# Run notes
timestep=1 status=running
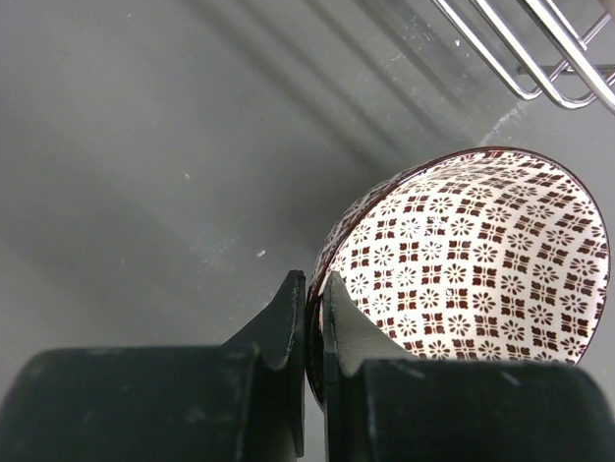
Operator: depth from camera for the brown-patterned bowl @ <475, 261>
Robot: 16.0 cm
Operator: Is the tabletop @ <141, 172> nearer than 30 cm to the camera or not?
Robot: yes
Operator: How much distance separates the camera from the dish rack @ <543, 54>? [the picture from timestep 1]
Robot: 16.8 cm
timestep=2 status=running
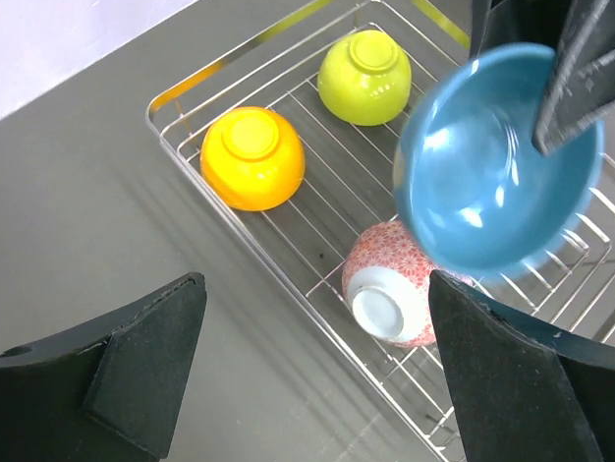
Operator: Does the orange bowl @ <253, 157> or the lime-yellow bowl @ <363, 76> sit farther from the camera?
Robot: the lime-yellow bowl
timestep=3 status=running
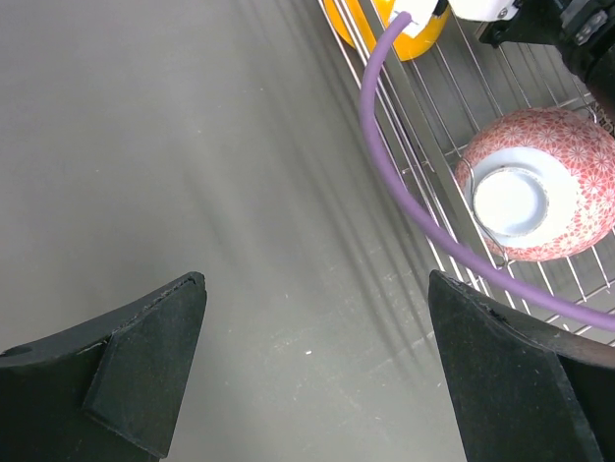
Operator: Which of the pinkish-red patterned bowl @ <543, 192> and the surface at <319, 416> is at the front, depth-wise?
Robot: the pinkish-red patterned bowl @ <543, 192>
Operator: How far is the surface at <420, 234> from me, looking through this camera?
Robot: 33.8 cm
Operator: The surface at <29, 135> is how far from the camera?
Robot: 28.9 cm
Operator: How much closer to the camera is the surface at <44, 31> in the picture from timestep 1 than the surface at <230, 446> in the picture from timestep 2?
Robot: 19.8 cm
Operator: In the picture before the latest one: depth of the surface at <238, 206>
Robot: 38.7 cm
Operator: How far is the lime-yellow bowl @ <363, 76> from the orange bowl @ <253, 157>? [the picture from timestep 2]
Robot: 15.8 cm
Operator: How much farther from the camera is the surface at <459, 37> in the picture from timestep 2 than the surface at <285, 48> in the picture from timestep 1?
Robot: 25.2 cm
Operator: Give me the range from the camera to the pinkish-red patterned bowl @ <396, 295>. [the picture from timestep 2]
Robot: 29.5 cm
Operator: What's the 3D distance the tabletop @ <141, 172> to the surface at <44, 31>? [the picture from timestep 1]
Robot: 6.5 cm
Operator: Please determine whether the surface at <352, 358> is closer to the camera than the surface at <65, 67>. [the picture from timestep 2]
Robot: yes
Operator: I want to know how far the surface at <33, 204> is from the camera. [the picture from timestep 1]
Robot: 17.1 cm
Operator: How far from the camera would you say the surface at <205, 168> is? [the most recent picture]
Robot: 31.0 cm
